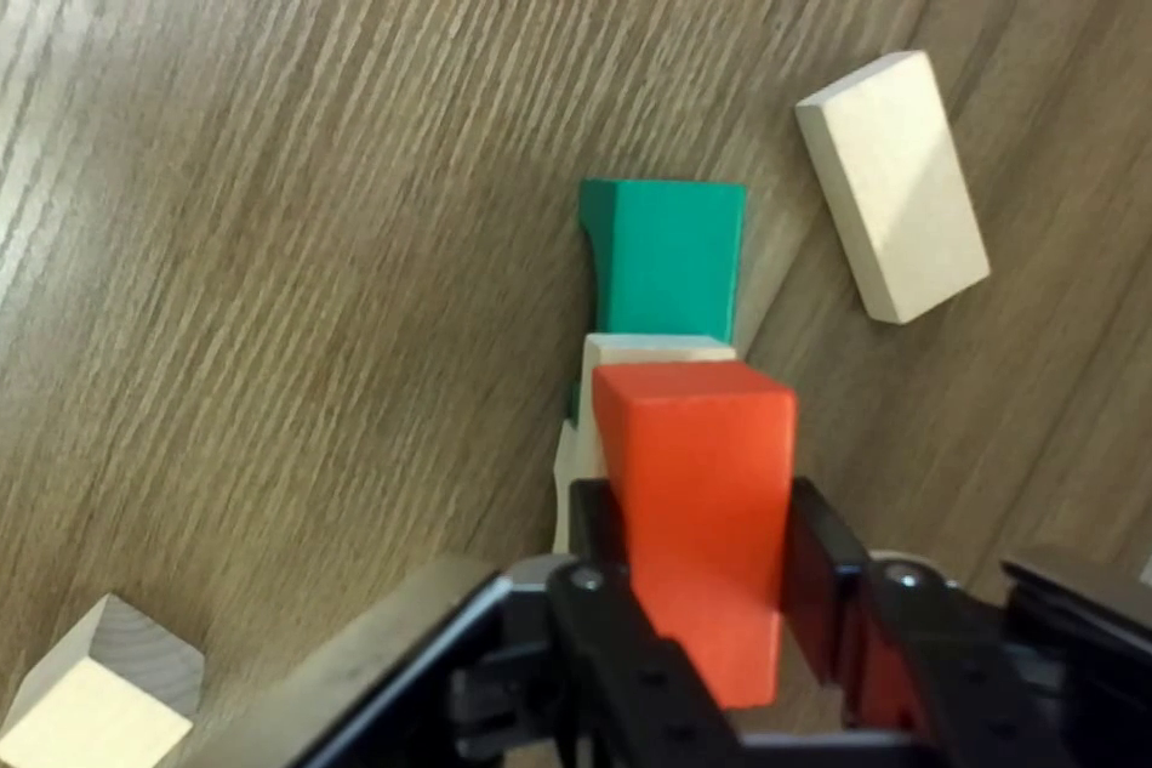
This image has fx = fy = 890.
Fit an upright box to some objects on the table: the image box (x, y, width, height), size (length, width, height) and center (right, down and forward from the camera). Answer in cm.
1. green block: [580, 178, 166, 165]; [3.2, 3.1, 3.1]; [1.7, -3.0, 20.8] cm

